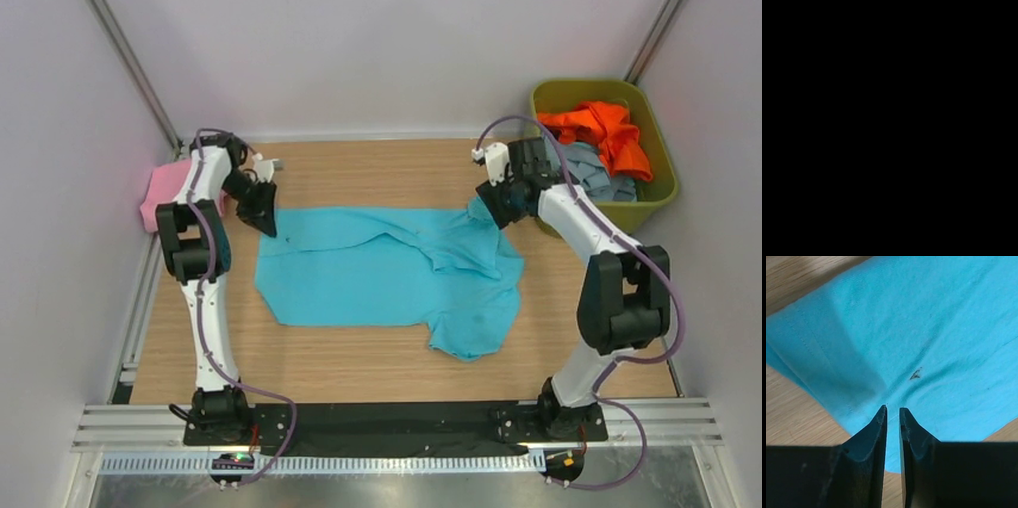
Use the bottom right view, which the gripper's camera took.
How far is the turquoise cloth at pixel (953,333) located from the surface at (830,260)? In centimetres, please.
9.3 centimetres
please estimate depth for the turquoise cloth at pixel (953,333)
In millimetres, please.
153 millimetres
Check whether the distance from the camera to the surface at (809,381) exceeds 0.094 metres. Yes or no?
yes
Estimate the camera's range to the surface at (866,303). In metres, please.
0.114 metres
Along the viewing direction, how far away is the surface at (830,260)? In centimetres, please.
9.8 centimetres
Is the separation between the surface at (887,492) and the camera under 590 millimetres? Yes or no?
yes
